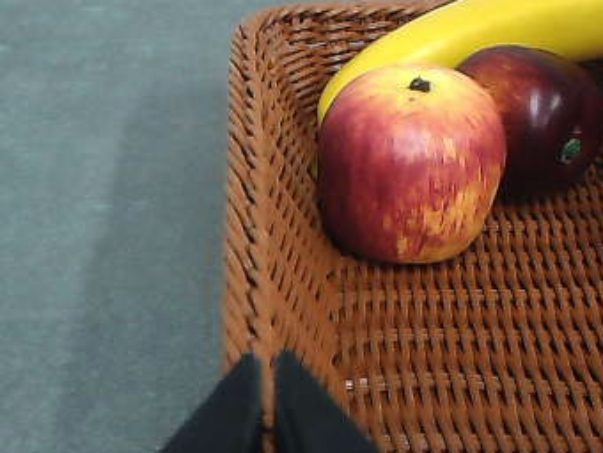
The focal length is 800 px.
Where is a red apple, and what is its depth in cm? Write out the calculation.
Pixel: (410, 137)
Endpoints: (411, 66), (411, 262)
Apparent size = 262 - 66 = 196 px
True size ~ 7.3 cm
Depth = focal length * true size / apparent size = 800 * 7.3 / 196 = 29.8 cm
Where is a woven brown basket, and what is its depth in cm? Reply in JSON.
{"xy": [600, 381], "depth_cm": 26.9}
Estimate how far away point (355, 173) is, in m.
0.29
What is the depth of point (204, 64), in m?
0.50
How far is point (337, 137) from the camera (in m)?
0.29
